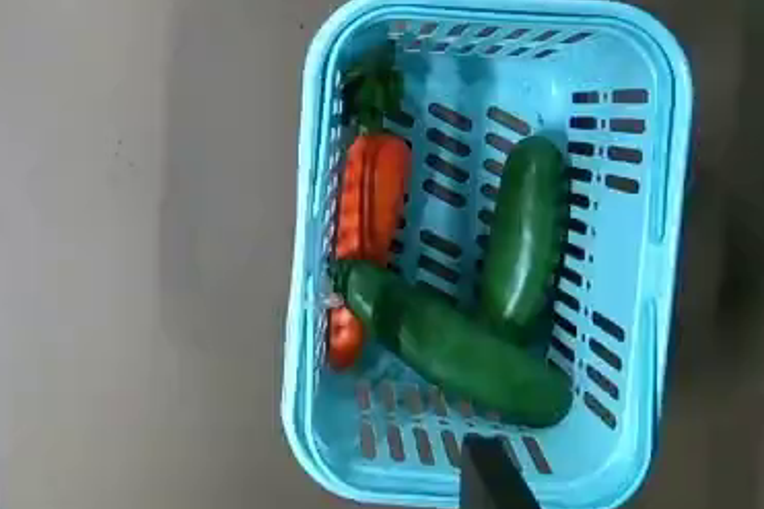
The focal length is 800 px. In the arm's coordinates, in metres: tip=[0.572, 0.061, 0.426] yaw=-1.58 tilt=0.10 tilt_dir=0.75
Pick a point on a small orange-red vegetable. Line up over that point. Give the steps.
Small orange-red vegetable: at (371, 200)
Going straight down, the gripper lands at: (294, 243)
Error right in the picture ≈ 0.046 m
Error up in the picture ≈ 0.011 m
Picture right, in the arm's axes = (cos(yaw), sin(yaw)) = (cos(-1.58), sin(-1.58)) = (-0.009, -1.000)
Picture up, in the arm's axes = (-sin(yaw), cos(yaw)) = (1.000, -0.009)
Move = error right × picture right + error up × picture up = 0.046 × (-0.009, -1.000) + 0.011 × (1.000, -0.009) = (0.011, -0.046) m
Goal = tip + move = (0.572, 0.061) + (0.011, -0.046) = (0.583, 0.015) m
Distance to move = √(0.011² + (-0.046)²) = 0.047 m
Lined up before moving (within 0.02 m)? 0.047 ≥ 0.02, so no
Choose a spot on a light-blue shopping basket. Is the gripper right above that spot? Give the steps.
Light-blue shopping basket: at (501, 9)
Going straight down, the gripper lands at: (294, 243)
Error right in the picture ≈ 0.109 m
Error up in the picture ≈ 0.121 m
Picture right, in the arm's axes = (cos(yaw), sin(yaw)) = (cos(-1.58), sin(-1.58)) = (-0.009, -1.000)
Picture up, in the arm's axes = (-sin(yaw), cos(yaw)) = (1.000, -0.009)
Move = error right × picture right + error up × picture up = 0.109 × (-0.009, -1.000) + 0.121 × (1.000, -0.009) = (0.120, -0.110) m
Goal = tip + move = (0.572, 0.061) + (0.120, -0.110) = (0.692, -0.049) m
Distance to move = √(0.120² + (-0.110)²) = 0.163 m
Lined up (within 0.02 m)? 0.163 ≥ 0.02, so no
